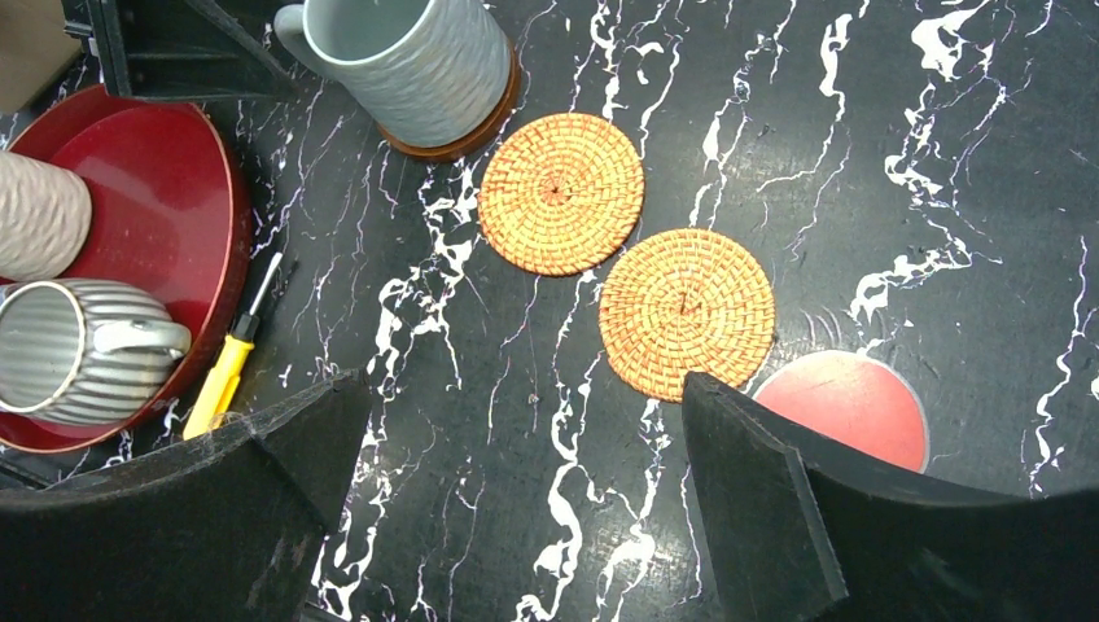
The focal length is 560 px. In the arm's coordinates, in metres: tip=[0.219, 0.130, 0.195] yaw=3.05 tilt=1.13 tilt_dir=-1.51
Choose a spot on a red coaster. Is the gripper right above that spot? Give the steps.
Red coaster: at (837, 391)
Going straight down, the gripper lands at: (634, 417)
Gap right in the image ≈ 0.107 m
Gap up in the image ≈ 0.010 m
Image right, in the arm's axes = (cos(yaw), sin(yaw)) = (cos(3.05), sin(3.05)) = (-0.996, 0.091)
Image up, in the arm's axes = (-sin(yaw), cos(yaw)) = (-0.091, -0.996)
Move = gap right × image right + gap up × image up = 0.107 × (-0.996, 0.091) + 0.010 × (-0.091, -0.996) = (-0.107, 0.000) m
Goal = tip + move = (0.219, 0.130) + (-0.107, 0.000) = (0.112, 0.130) m
Distance to move = √((-0.107)² + 0.000²) = 0.107 m
Lined up (within 0.02 m)? 0.107 ≥ 0.02, so no
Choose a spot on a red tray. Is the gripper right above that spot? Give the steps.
Red tray: at (170, 239)
Going straight down, the gripper lands at: (634, 417)
Gap right in the image ≈ -0.364 m
Gap up in the image ≈ 0.148 m
Image right, in the arm's axes = (cos(yaw), sin(yaw)) = (cos(3.05), sin(3.05)) = (-0.996, 0.091)
Image up, in the arm's axes = (-sin(yaw), cos(yaw)) = (-0.091, -0.996)
Move = gap right × image right + gap up × image up = -0.364 × (-0.996, 0.091) + 0.148 × (-0.091, -0.996) = (0.349, -0.181) m
Goal = tip + move = (0.219, 0.130) + (0.349, -0.181) = (0.568, -0.051) m
Distance to move = √(0.349² + (-0.181)²) = 0.393 m
Lined up (within 0.02 m)? 0.393 ≥ 0.02, so no
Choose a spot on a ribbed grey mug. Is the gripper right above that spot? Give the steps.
Ribbed grey mug: at (93, 342)
Going straight down, the gripper lands at: (634, 417)
Gap right in the image ≈ -0.321 m
Gap up in the image ≈ 0.049 m
Image right, in the arm's axes = (cos(yaw), sin(yaw)) = (cos(3.05), sin(3.05)) = (-0.996, 0.091)
Image up, in the arm's axes = (-sin(yaw), cos(yaw)) = (-0.091, -0.996)
Move = gap right × image right + gap up × image up = -0.321 × (-0.996, 0.091) + 0.049 × (-0.091, -0.996) = (0.315, -0.078) m
Goal = tip + move = (0.219, 0.130) + (0.315, -0.078) = (0.534, 0.052) m
Distance to move = √(0.315² + (-0.078)²) = 0.325 m
Lined up (within 0.02 m)? 0.325 ≥ 0.02, so no
